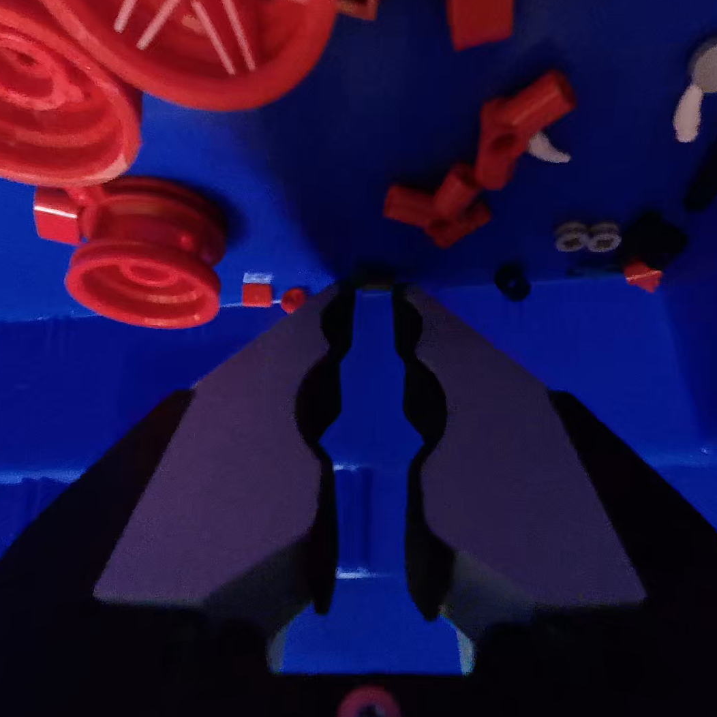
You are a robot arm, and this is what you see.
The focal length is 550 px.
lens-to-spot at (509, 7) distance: 2.8 in
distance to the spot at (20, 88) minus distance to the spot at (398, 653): -2.4 in
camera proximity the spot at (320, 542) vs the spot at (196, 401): the spot at (320, 542)
